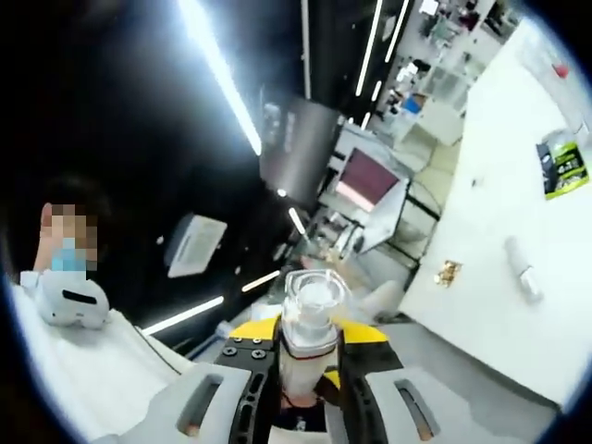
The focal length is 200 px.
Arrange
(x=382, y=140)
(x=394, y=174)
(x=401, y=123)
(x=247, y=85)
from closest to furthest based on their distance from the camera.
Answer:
(x=394, y=174) → (x=247, y=85) → (x=401, y=123) → (x=382, y=140)

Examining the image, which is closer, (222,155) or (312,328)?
(312,328)

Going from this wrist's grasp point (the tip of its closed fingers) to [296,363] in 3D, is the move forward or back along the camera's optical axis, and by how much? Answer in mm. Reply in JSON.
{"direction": "back", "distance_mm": 37}

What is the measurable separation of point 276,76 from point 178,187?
6.732 feet

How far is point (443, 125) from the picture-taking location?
190.4 centimetres

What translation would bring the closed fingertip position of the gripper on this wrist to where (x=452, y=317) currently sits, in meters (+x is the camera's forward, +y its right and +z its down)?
(0.142, 0.261, 0.108)

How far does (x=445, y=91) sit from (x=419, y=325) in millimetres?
2043

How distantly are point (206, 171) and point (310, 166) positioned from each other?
2024 millimetres

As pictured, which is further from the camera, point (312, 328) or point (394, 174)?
point (394, 174)

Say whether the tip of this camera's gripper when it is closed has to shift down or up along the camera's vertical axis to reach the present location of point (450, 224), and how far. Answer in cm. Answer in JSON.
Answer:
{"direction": "up", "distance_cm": 7.6}

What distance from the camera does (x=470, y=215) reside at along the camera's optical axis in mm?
367

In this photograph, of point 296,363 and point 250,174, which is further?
point 250,174

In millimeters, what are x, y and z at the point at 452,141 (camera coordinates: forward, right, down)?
(2022, 2065, -1295)

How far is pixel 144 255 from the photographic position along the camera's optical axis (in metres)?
1.784

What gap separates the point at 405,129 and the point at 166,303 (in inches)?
190.65

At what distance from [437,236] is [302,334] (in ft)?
1.873

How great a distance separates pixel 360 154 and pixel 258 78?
233.7 centimetres

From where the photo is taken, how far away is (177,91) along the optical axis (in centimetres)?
121.0

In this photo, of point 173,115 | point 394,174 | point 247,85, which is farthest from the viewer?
point 247,85

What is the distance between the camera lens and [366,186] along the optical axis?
810 millimetres

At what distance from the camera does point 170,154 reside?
160.2cm

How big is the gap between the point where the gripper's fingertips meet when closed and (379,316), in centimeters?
140.7

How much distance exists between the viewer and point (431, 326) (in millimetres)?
315

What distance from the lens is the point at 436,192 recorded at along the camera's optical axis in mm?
2215

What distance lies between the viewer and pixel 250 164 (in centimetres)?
292.6

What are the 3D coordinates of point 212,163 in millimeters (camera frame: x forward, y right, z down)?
(2235, -1258, -892)

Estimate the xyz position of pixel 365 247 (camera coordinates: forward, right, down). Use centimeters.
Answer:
(79.2, 23.9, 6.7)
